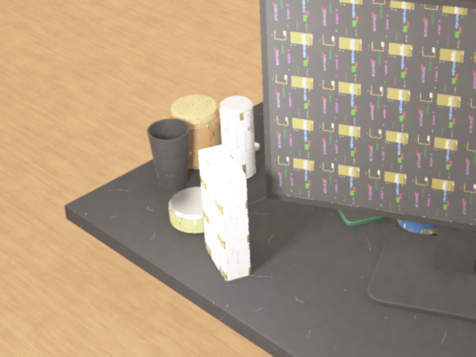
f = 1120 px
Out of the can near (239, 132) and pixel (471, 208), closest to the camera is pixel (471, 208).
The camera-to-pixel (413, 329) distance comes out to 1.5 m.
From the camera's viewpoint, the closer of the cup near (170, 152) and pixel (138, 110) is the cup near (170, 152).
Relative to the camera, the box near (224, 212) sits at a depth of 1.6 m.
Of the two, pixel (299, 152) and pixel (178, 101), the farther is pixel (178, 101).
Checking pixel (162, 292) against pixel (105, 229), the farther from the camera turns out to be pixel (162, 292).
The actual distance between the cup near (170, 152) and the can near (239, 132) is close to 0.1 m.
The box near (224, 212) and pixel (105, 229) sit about 0.3 m from each other.
